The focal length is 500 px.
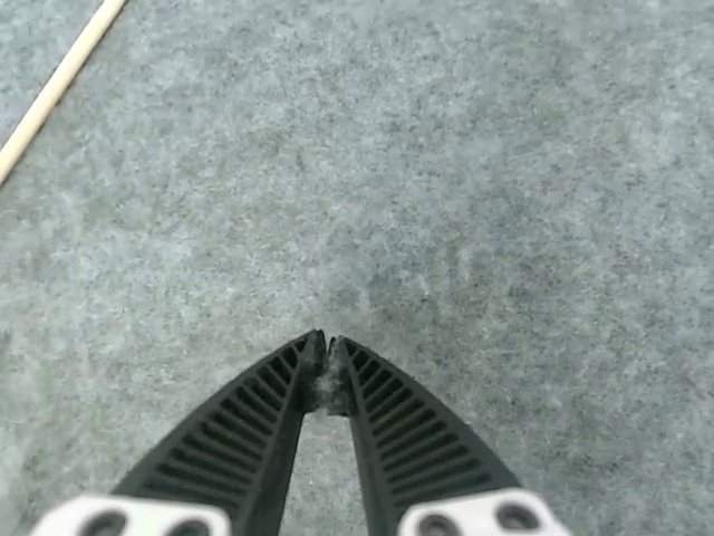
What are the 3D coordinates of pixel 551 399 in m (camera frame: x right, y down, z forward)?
(0.056, 0.039, 0.153)

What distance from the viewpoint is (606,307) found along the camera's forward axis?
156 millimetres

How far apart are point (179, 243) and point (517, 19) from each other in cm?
14.3

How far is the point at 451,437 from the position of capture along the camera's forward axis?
0.094 metres

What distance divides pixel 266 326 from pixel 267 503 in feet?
0.277

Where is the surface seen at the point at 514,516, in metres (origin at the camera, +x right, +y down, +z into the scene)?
(0.022, 0.036, 0.074)

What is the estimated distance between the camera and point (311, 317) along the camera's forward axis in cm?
16.5

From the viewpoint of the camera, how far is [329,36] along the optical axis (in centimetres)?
18.5

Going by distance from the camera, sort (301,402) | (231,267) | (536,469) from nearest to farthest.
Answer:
(301,402) < (536,469) < (231,267)

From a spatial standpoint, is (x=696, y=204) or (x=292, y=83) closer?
(x=696, y=204)

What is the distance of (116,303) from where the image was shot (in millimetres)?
174

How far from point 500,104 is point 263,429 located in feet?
0.437

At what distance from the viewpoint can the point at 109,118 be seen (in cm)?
18.9

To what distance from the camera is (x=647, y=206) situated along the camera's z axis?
16.1 cm

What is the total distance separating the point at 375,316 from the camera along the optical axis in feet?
0.534

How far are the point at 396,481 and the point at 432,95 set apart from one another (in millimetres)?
135

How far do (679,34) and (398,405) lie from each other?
0.162m

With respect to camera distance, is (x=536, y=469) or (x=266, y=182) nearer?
(x=536, y=469)

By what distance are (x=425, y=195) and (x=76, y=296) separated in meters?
0.126

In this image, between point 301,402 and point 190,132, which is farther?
point 190,132

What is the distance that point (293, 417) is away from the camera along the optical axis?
0.110m

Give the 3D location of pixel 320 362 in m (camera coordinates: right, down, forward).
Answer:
(-0.012, 0.024, 0.130)

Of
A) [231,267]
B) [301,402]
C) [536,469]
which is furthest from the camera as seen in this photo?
[231,267]
